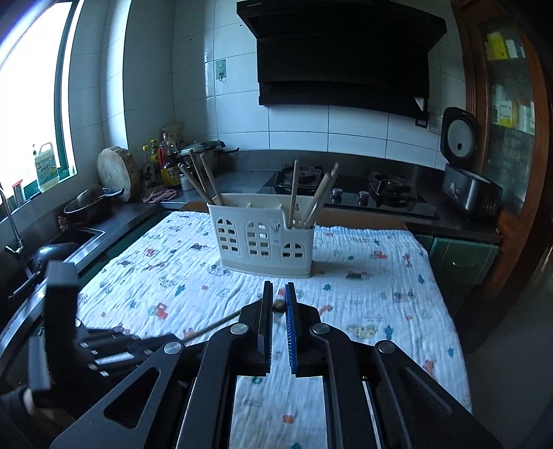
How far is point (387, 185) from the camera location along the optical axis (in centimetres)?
81.2

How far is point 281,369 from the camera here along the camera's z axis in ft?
0.795

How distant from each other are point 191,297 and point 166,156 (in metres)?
0.853

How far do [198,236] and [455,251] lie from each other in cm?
89.8

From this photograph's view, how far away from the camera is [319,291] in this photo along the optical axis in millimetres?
370

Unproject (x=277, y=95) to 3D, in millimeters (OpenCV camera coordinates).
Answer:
(10, -723, 929)

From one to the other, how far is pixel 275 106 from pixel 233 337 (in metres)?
1.200

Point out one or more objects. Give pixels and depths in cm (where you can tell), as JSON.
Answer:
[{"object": "sink", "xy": [68, 238]}, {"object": "stove", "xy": [345, 192], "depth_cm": 85.8}, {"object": "rice cooker", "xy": [463, 172]}, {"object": "holder", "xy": [264, 234], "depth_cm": 36.9}]

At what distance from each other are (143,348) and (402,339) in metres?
0.346

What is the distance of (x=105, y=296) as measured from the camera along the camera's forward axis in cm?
34.1

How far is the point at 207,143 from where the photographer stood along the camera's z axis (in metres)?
1.017

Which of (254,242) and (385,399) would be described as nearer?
(385,399)

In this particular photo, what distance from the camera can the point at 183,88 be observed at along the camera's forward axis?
1.037m

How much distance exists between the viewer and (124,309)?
1.051 feet

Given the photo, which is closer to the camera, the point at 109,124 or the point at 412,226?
the point at 412,226

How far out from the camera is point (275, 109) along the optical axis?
1023mm

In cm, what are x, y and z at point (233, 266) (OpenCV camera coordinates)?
(-8.6, 6.3, 42.8)

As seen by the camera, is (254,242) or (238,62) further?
(238,62)
